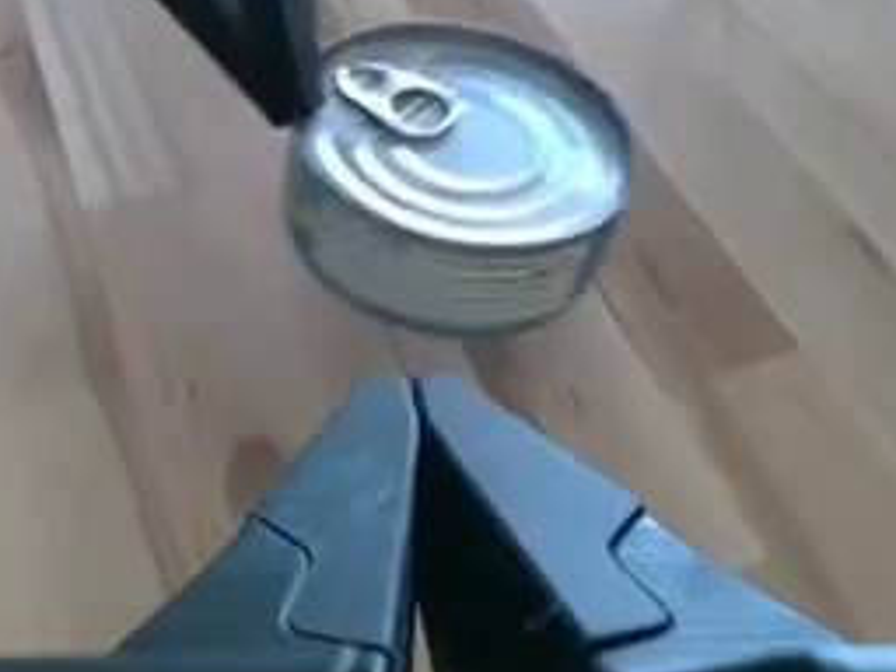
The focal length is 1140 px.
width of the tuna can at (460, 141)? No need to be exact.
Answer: About 8cm
